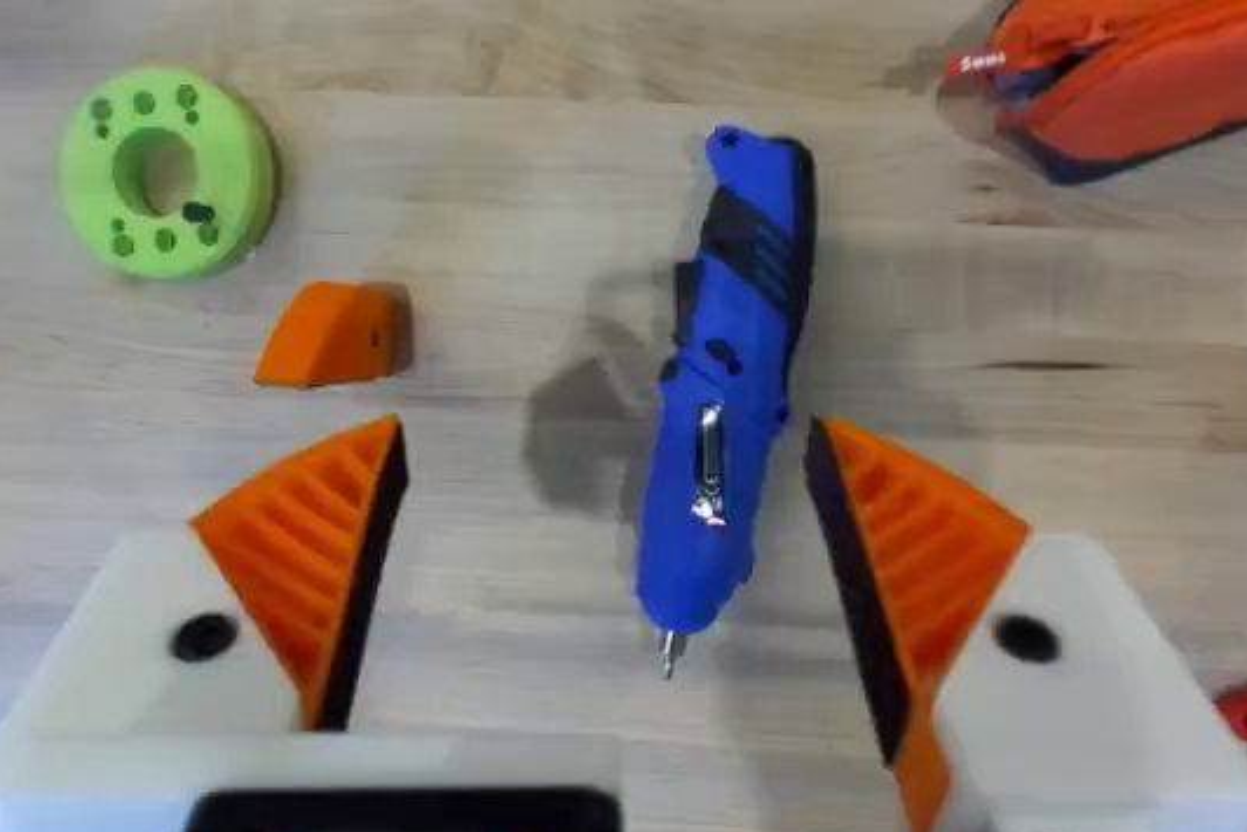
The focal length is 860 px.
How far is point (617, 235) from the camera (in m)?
0.374
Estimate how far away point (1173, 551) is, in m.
0.372
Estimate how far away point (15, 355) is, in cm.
39.3
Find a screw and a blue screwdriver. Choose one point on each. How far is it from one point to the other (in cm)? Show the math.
Screw: at (198, 216), depth ≈ 35.6 cm
Blue screwdriver: at (723, 399), depth ≈ 33.5 cm
Offset in the image plane ≈ 22.8 cm
Depth offset = 35.6 - 33.5 = 2.1 cm
Straight-line distance = sqrt(offset in the image plane^2 + depth offset^2) = sqrt(22.8^2 + 2.1^2) = 22.9 cm
